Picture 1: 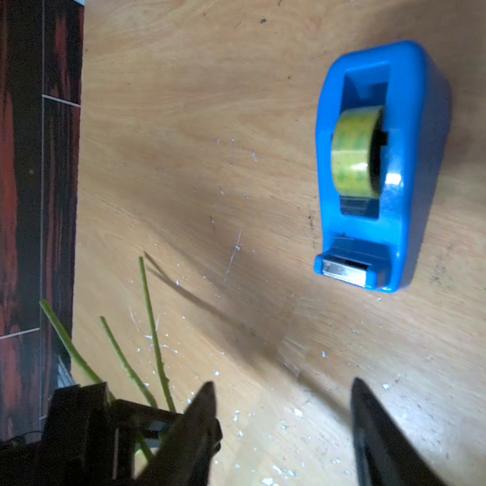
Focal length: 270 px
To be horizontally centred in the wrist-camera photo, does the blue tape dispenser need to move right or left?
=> left
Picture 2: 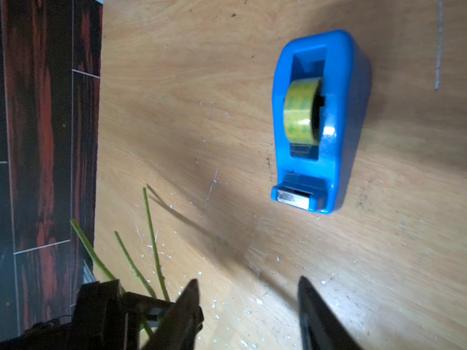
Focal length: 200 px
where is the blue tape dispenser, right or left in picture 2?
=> right
